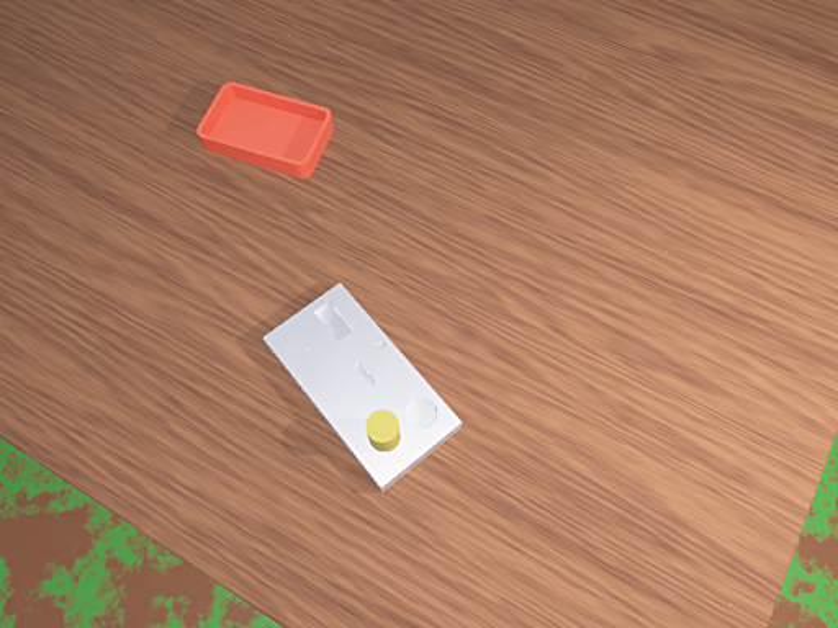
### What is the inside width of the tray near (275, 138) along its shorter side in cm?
7.4 cm.

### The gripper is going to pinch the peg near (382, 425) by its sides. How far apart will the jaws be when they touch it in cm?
3.0 cm.

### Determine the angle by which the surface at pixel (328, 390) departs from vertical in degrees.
90 deg.

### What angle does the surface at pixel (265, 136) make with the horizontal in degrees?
0 deg.

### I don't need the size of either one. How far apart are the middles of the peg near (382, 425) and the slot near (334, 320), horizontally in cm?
13.0 cm.

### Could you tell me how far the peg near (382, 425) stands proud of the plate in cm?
3.7 cm.

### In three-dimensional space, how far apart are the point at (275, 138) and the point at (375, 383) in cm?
32.7 cm.

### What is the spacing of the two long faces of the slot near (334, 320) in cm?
2.0 cm.

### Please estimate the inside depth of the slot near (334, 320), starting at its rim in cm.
1.4 cm.

